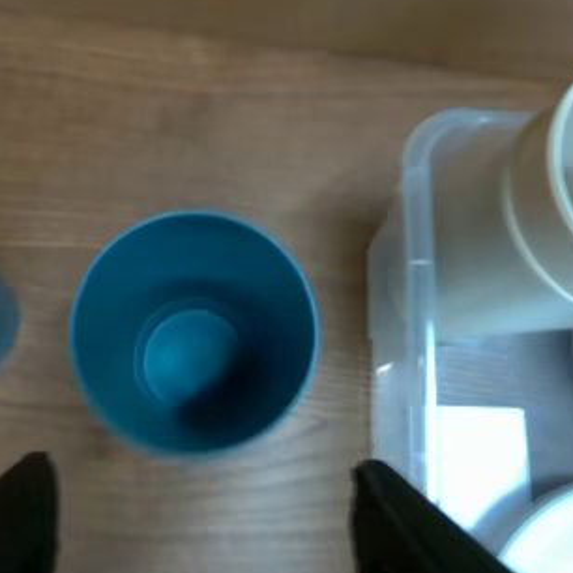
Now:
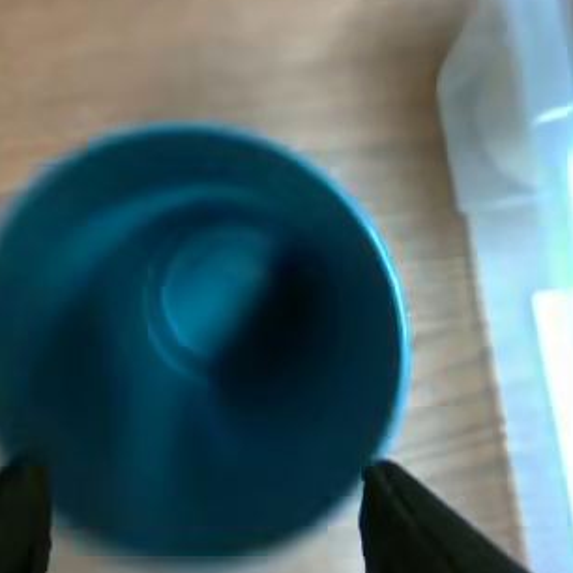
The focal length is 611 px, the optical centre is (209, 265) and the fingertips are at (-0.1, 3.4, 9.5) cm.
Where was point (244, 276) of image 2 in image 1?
[210, 346]
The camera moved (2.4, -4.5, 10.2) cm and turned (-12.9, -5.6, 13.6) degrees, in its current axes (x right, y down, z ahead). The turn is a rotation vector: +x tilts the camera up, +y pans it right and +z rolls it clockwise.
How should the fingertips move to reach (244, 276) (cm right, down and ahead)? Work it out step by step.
In image 1: (210, 346)
Lens distortion: small
Corrected for the turn = (210, 346) rotated by (12.9, 5.6, -13.6) degrees = (272, 199)
Shift in y = 199 - 276 = -77 px
Pixels from centre = 199 - 265 = -66 px
Depth = (focal length * move down - pixels from centre * move ahead) / shift = (611 * (-4.5) - (-66) * 10.2) / (-77) = (-2749.5 - (-673.2)) / (-77) = -2076.3 / (-77) = 27.0 cm
Right of the camera = (x - centre x) * depth / focal length = (244 - 209) * 27.0 / 611 = 1.5 cm
Down from the camera = (y - centre y) * depth / focal length = (276 - 265) * 27.0 / 611 = 0.5 cm
From the fingertips = (right, down, depth) - fingertips = (1.5, 0.5, 27.0) - (-0.1, 3.4, 9.5) = (1.6, -2.9, 17.5) cm
Would closing now pinch that exact spot? no
